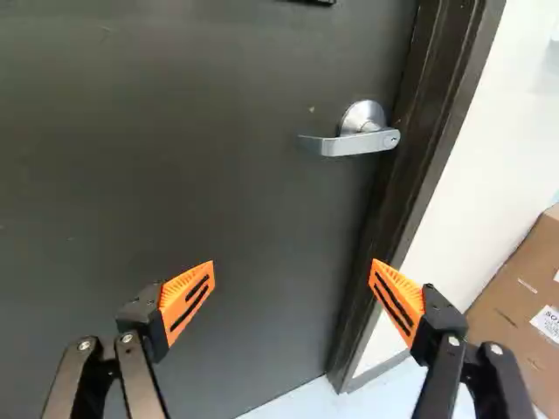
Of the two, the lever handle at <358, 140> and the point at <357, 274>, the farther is the point at <357, 274>.
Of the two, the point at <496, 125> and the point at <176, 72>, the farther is the point at <496, 125>.
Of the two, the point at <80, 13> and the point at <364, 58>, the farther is the point at <364, 58>.
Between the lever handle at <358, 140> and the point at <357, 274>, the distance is 37.8 centimetres.
